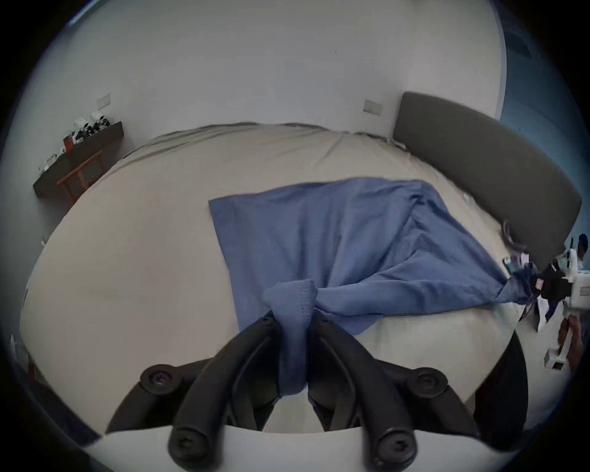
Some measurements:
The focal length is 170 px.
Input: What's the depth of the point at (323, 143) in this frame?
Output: roughly 0.77 meters
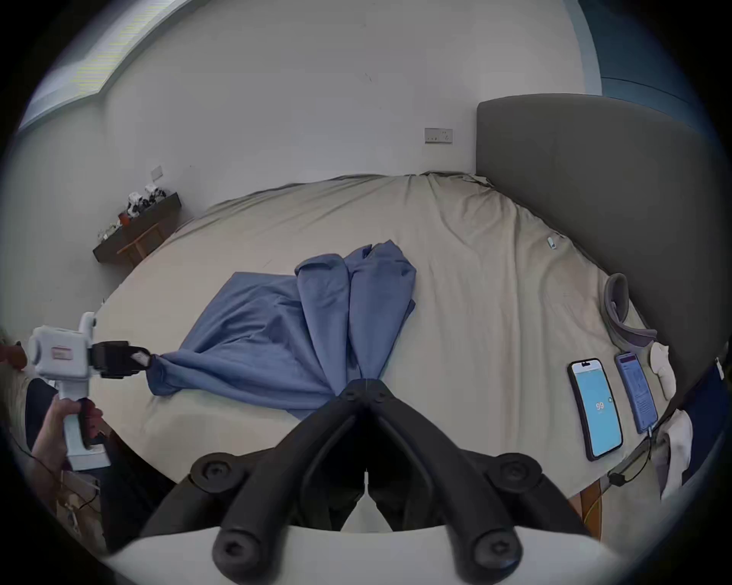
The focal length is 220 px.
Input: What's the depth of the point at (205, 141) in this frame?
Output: roughly 1.00 meters
